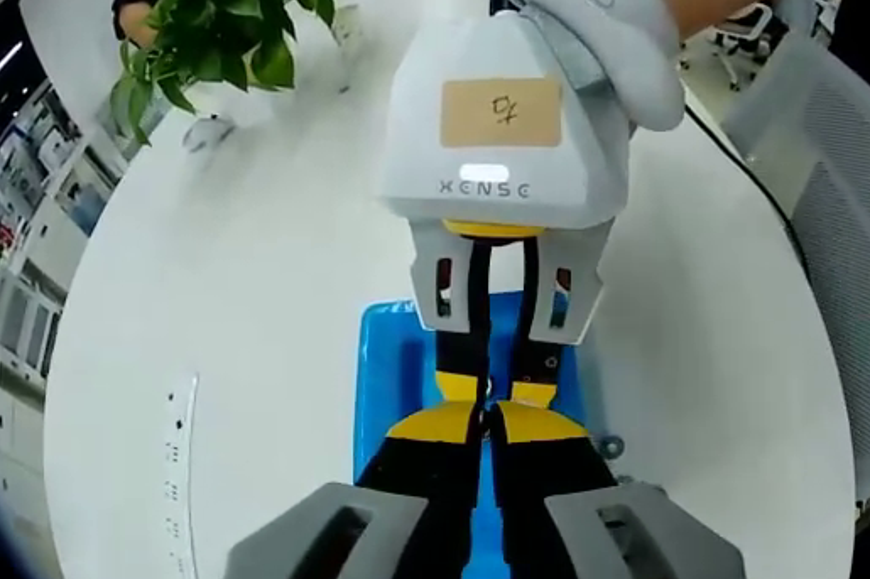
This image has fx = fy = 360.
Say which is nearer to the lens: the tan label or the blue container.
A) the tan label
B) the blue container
A)
